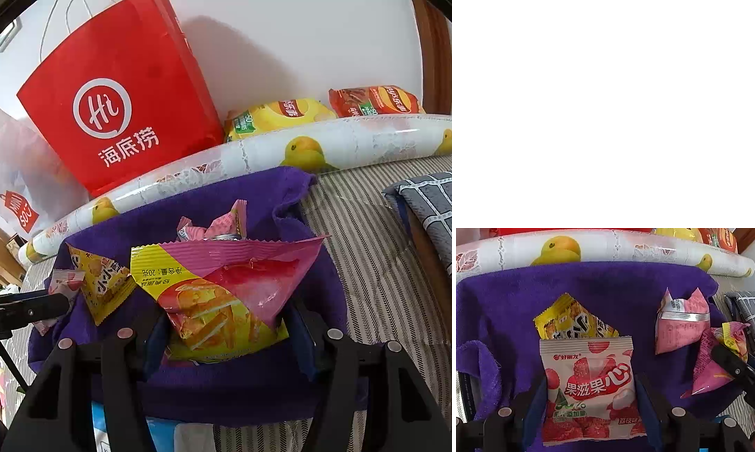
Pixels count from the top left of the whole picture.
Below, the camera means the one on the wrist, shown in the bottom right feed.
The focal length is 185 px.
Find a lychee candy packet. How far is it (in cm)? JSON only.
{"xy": [591, 391], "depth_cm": 10.8}
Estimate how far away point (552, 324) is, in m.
0.153
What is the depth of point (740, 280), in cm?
38.5
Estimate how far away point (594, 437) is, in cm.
9.7
